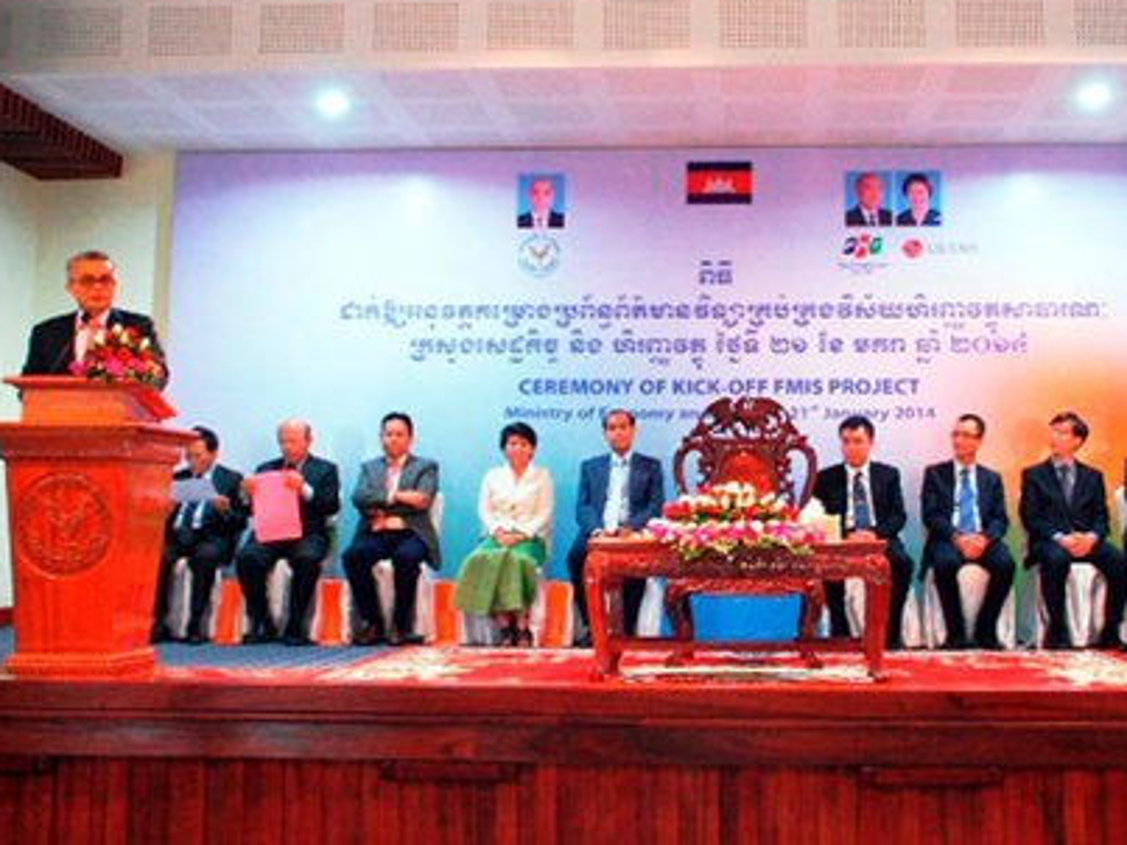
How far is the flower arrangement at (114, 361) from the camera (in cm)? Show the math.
Edges: (74, 364), (166, 383)
Real span ≈ 26.5 cm
Span in pixels = √((166 - 74)² + (383 - 364)²) = 94 px
Focal length ≈ 1270 px
Distance = focal length · real span / span in pixels = 1270 · 26.5 / 94 = 358.0 cm
